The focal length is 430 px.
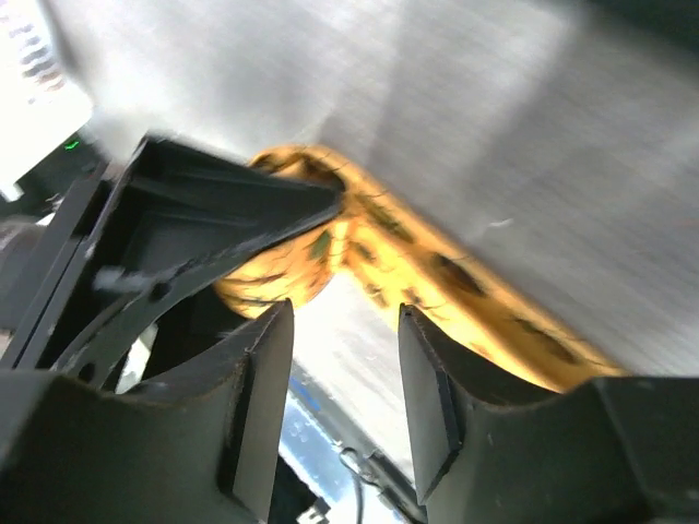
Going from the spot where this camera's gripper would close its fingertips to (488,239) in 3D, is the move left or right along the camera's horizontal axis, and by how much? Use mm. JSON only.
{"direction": "right", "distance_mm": 49}

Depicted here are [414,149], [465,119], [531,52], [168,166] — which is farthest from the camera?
[168,166]

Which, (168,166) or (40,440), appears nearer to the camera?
(40,440)

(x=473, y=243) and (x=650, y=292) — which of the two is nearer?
(x=650, y=292)

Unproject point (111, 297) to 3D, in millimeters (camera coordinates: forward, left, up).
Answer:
(137, 77, -12)

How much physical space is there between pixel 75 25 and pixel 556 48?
1.156ft

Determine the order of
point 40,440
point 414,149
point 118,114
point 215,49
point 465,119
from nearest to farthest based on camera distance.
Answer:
point 40,440
point 465,119
point 414,149
point 215,49
point 118,114

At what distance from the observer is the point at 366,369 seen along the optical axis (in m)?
0.28

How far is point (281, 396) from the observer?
0.405ft

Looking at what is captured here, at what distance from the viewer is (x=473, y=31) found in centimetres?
10.6

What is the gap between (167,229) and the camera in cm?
15.9

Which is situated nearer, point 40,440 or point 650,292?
point 40,440

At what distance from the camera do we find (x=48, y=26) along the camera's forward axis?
1.170ft

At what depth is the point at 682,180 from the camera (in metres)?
0.09

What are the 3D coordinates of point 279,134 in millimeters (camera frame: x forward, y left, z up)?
(198, 33, 59)

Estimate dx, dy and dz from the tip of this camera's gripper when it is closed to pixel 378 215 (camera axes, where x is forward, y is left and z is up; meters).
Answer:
(0.017, -0.013, 0.036)

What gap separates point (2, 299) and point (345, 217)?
11.9cm

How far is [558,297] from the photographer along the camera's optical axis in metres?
0.14

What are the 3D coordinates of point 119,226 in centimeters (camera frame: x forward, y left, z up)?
(14.9, 8.1, 1.2)

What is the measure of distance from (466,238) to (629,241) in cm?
5.1

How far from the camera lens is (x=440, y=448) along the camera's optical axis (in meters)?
0.08

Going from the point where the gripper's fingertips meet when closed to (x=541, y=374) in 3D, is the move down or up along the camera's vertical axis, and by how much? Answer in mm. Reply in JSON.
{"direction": "down", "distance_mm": 20}

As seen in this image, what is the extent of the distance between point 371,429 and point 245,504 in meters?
0.28

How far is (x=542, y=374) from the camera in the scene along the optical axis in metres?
0.14

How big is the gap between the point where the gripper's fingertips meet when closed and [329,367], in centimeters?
19.9

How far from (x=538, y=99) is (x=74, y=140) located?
0.57 m
